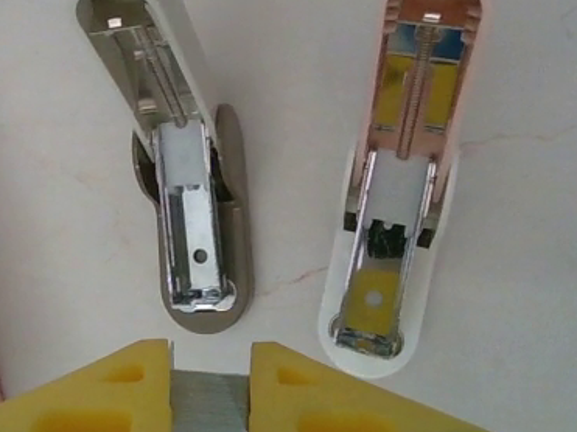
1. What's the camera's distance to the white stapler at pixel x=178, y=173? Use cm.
16.8 cm
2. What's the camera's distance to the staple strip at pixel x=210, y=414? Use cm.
10.0 cm
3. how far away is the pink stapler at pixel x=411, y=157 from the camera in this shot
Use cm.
16.0 cm
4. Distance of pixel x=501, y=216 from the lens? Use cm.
17.8 cm
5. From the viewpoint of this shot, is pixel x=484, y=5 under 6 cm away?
No
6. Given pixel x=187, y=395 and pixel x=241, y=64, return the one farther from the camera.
Pixel x=241, y=64
